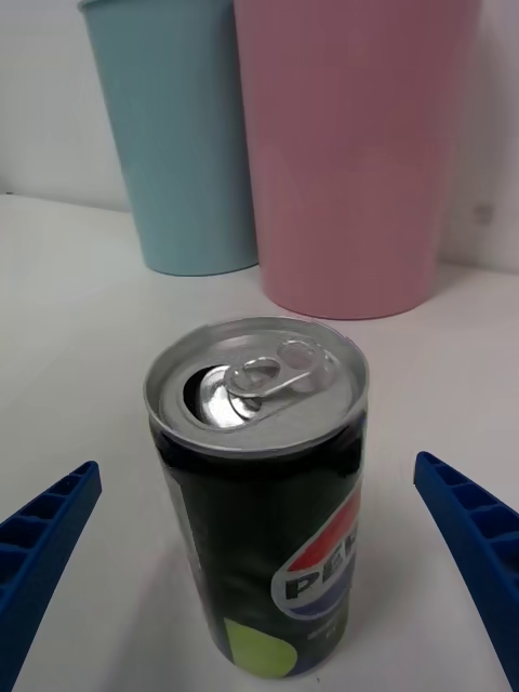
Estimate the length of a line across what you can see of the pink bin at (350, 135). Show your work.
Actual size ≈ 13.6 cm
Edges: (250, 159), (449, 159)
Apparent size = 449 - 250 = 199 px
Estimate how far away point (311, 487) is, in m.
0.089
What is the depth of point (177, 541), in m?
0.178
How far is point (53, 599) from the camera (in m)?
0.161
